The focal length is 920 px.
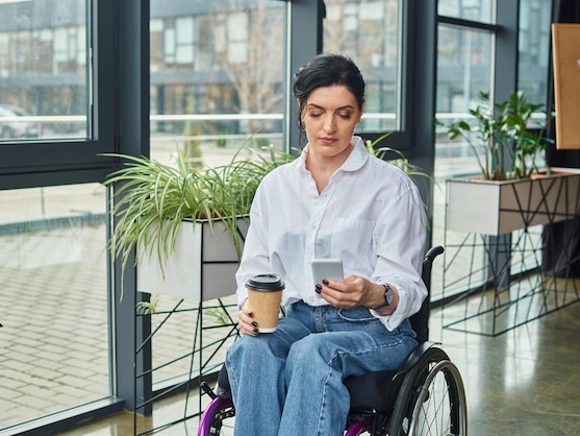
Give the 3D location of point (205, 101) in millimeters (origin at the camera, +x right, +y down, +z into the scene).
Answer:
(-326, -449, 3558)

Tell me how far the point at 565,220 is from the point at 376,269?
11.7 ft

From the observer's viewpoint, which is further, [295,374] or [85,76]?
[85,76]

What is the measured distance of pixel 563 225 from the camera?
5858 millimetres

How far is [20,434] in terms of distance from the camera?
9.77 feet

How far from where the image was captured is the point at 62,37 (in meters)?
3.01

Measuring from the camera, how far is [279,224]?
7.67 feet

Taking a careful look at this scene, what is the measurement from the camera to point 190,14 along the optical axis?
11.4 feet

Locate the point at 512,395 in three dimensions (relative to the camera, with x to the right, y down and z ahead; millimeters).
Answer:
(866, 690, 3560)

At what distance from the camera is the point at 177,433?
310 centimetres

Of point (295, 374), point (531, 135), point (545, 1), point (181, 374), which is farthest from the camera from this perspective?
point (545, 1)

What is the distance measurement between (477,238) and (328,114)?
3535mm

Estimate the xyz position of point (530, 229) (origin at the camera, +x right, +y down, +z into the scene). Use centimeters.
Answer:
(157, 8, 599)

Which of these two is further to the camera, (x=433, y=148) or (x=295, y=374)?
(x=433, y=148)

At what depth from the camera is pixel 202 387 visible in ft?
7.27

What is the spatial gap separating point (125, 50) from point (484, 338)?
2.31 m

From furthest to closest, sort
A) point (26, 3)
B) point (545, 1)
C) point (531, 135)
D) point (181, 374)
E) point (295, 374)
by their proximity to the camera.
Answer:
point (545, 1) > point (531, 135) > point (181, 374) > point (26, 3) > point (295, 374)

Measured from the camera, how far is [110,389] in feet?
10.9

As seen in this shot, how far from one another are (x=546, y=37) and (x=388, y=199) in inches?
163

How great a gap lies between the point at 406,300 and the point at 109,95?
55.7 inches

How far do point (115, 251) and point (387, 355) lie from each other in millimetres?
1181

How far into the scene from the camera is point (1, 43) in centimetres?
284

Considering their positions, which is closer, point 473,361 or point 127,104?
point 127,104
